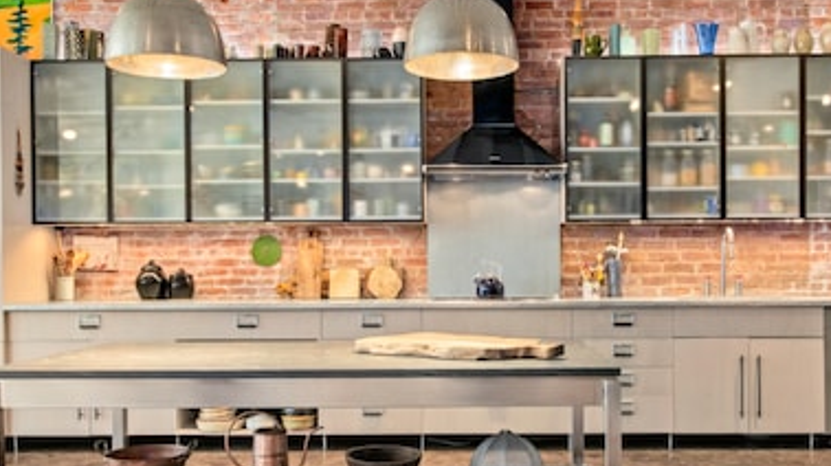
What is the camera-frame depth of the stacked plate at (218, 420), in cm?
521.1
